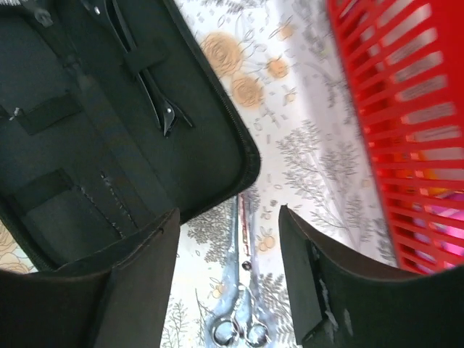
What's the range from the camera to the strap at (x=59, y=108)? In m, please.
Approximately 0.217 m.

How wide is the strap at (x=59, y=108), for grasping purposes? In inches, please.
I'd estimate 0.7 in.

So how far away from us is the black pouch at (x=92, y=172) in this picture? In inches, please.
I'd say 8.8 in.

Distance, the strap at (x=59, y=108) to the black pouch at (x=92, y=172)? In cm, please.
I get 5.5 cm.

